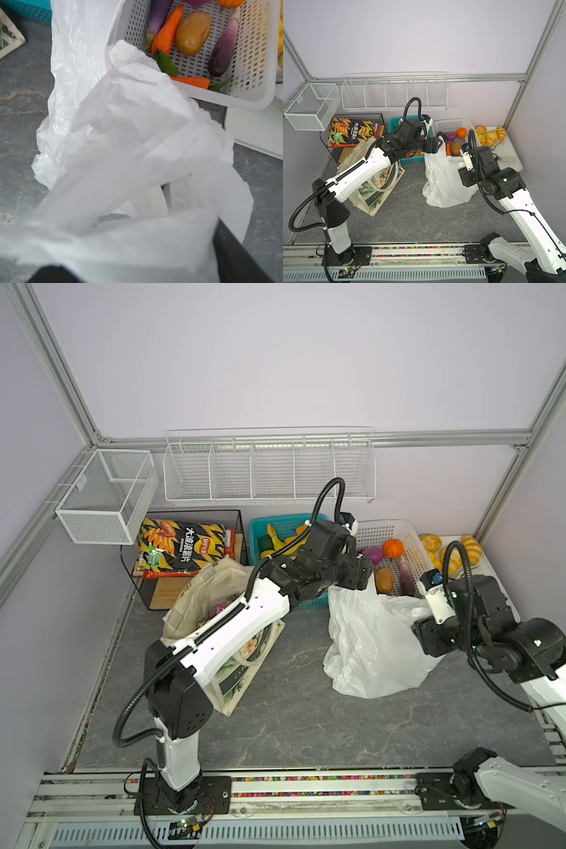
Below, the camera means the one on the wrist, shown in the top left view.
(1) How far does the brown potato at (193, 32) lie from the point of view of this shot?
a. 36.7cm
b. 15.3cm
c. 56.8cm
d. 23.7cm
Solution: a
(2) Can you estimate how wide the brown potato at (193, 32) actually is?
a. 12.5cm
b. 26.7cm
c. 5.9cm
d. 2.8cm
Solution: c
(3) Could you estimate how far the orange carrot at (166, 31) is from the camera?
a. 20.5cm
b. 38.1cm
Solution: b
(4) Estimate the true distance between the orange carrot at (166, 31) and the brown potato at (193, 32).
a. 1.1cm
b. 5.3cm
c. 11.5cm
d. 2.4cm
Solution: b
